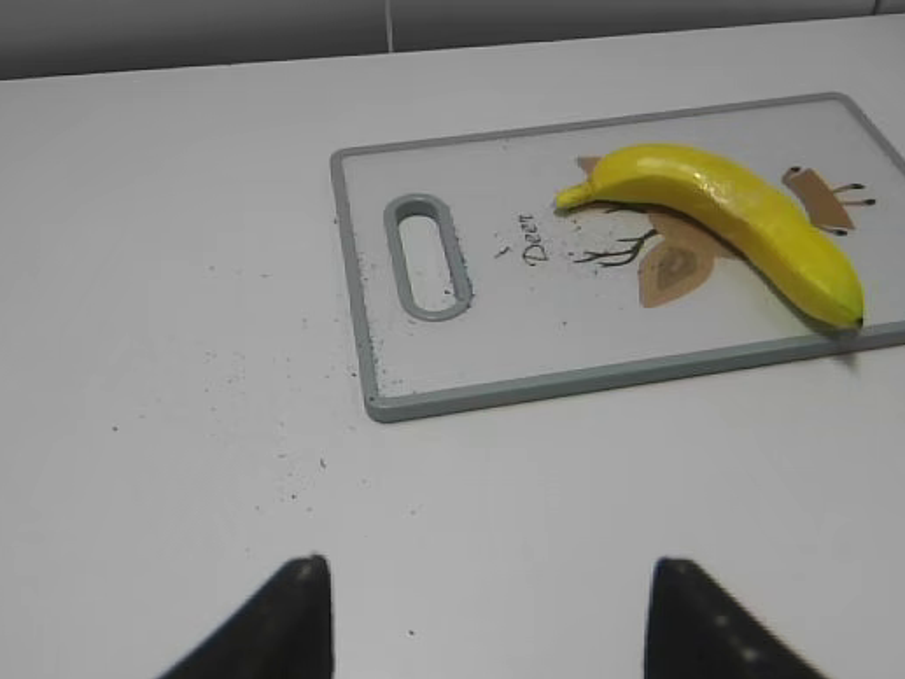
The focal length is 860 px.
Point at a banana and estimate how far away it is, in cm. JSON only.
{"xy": [685, 179], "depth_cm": 49.1}
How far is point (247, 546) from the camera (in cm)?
38.0
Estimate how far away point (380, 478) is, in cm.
40.4
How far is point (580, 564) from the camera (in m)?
0.38
